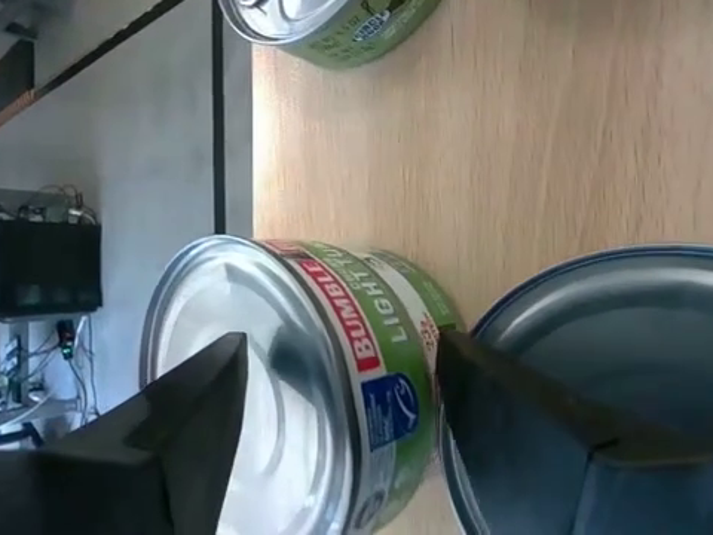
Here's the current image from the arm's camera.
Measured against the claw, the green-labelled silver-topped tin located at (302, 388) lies left.
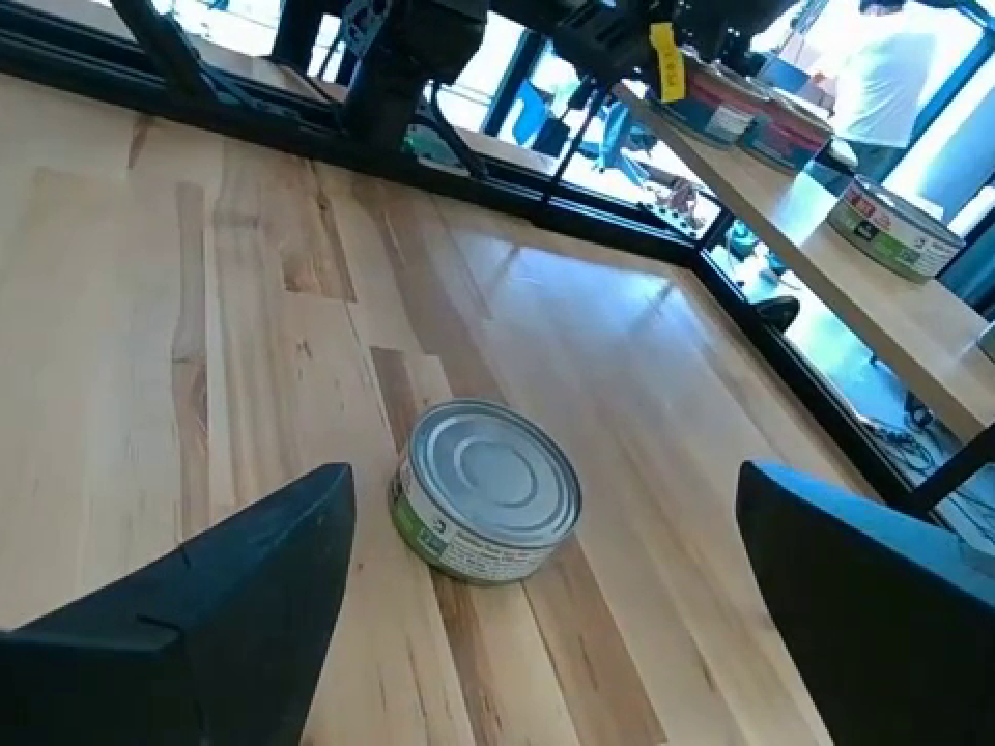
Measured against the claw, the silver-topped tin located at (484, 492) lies left.
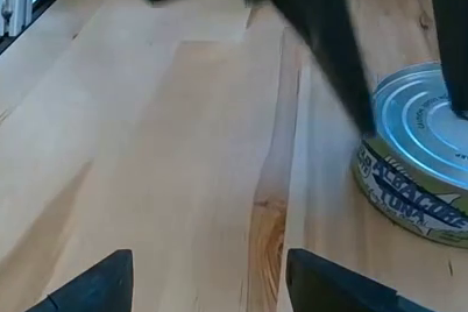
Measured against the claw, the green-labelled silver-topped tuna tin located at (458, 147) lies right.
